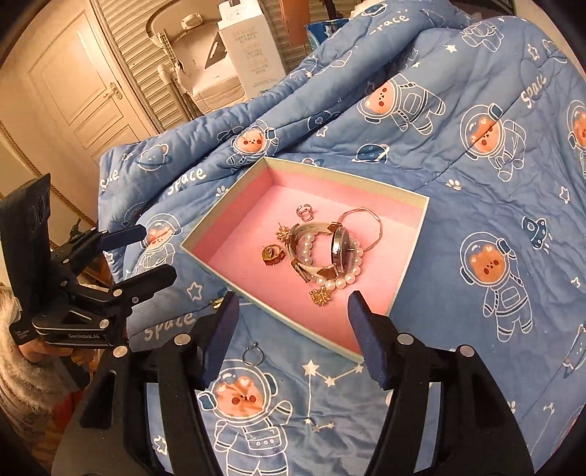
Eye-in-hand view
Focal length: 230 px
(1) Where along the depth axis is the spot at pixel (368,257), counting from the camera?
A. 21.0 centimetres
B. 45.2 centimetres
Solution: A
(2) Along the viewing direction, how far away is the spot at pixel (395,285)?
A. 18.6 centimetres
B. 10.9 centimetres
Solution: A
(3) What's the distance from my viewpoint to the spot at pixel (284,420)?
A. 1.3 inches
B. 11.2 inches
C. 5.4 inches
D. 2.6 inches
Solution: C
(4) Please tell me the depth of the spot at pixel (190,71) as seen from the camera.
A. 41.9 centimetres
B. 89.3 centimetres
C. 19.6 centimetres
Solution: B
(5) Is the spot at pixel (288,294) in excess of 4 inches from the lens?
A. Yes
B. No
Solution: A
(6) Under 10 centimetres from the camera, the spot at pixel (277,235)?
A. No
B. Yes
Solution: A
